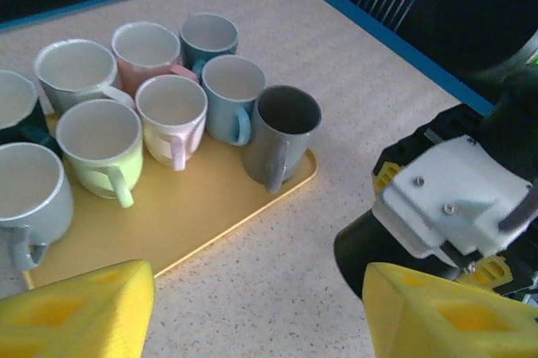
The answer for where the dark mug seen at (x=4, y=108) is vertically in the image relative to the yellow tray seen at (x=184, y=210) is up.
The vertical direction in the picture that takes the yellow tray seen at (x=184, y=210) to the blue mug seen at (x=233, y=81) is up.
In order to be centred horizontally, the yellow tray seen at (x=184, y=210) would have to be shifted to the right.
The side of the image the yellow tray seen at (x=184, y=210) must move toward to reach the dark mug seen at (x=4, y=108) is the left.
